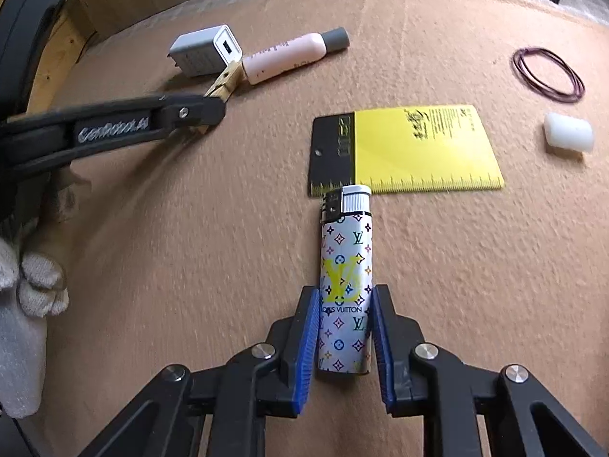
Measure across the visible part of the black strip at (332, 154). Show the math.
Actual size ≈ 2.3 cm
Opposite edges: (310, 154), (353, 154)
Size in the image = 353 - 310 = 43 px
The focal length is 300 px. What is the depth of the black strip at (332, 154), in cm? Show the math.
Distance from the camera = focal length × actual size / size in the image = 300 × 2.3 / 43 = 16.0 cm
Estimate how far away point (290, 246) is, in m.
0.143
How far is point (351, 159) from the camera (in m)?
0.151
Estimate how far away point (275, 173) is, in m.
0.158
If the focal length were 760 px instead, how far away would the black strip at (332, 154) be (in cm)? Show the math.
Distance from the camera = focal length × actual size / size in the image = 760 × 2.3 / 43 = 40.7 cm
